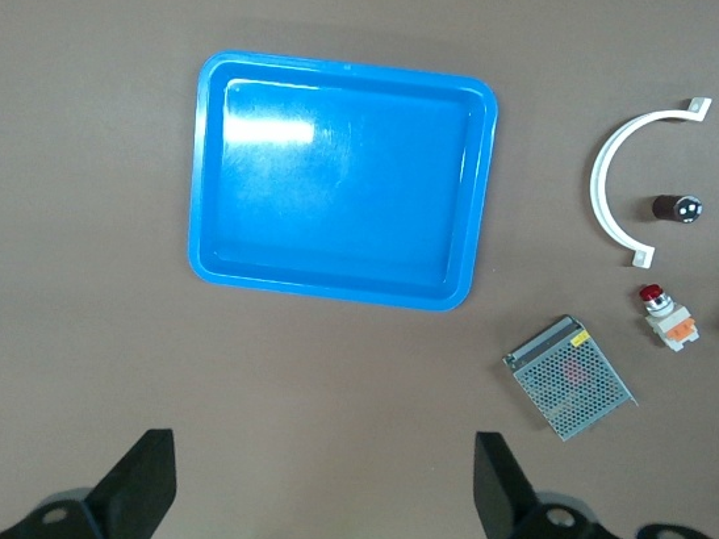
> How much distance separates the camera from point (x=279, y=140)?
59.7 cm
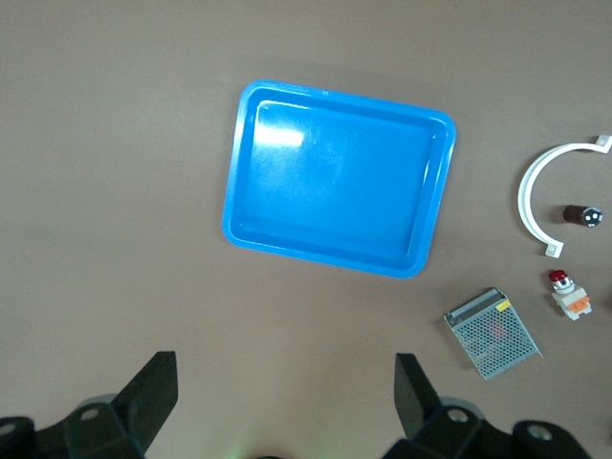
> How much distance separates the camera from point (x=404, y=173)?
59.7 cm
